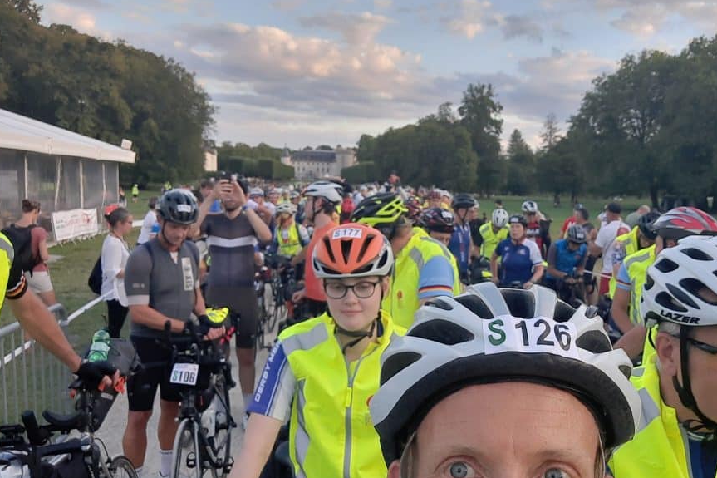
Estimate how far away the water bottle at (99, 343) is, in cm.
373.4
